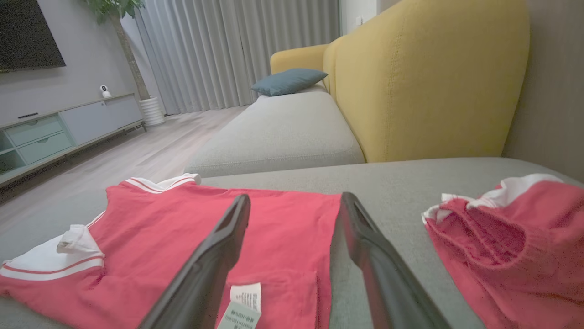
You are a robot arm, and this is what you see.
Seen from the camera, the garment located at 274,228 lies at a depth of 0.276 meters.
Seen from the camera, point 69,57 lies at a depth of 2.272 meters.
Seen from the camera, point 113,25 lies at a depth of 2.747 meters.
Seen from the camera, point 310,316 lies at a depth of 0.177 meters.
